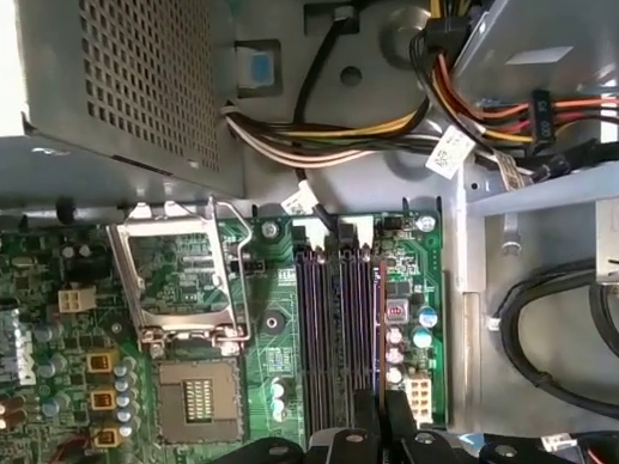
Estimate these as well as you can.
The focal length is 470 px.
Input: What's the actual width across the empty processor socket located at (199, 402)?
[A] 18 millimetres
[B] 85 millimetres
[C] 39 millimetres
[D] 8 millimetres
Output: [C]
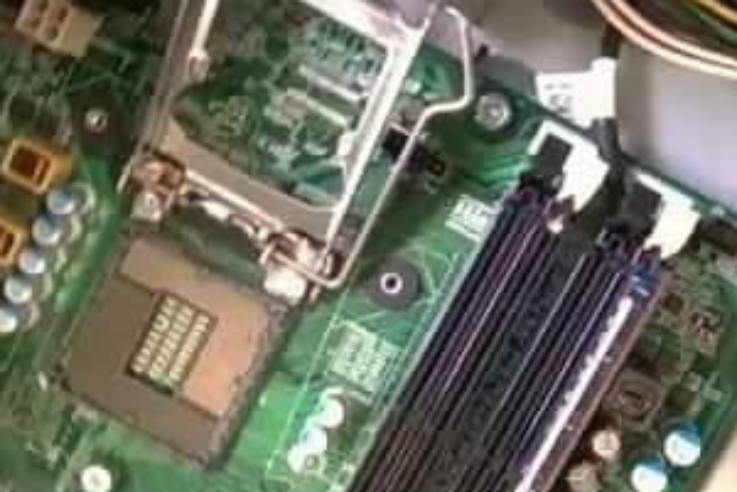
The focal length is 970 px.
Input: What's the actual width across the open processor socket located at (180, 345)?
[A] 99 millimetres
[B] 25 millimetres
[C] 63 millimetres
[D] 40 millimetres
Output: [D]
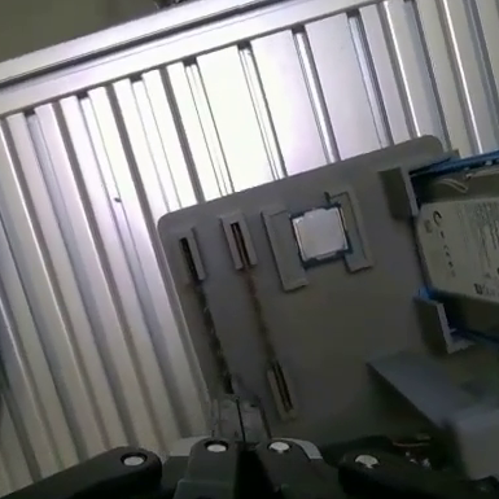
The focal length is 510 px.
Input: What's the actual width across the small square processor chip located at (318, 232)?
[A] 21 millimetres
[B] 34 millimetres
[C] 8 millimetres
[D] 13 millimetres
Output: [B]
